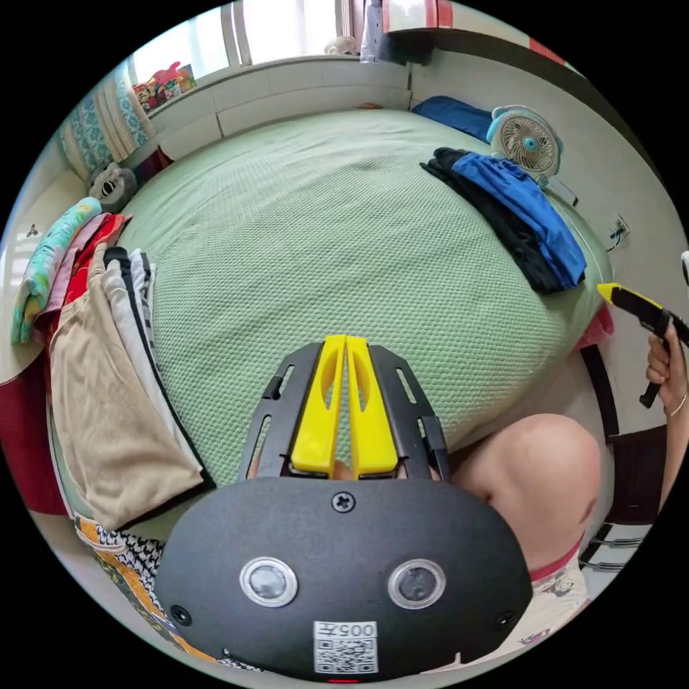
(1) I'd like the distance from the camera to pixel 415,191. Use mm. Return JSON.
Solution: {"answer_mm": 294}
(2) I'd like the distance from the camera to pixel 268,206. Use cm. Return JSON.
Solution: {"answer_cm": 28.6}
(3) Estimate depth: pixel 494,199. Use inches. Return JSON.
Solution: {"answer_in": 9.2}
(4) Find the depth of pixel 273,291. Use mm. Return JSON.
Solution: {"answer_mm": 233}
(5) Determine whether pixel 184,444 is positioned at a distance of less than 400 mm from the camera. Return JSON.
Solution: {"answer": true}
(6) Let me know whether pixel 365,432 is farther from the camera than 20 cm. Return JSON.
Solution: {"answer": false}
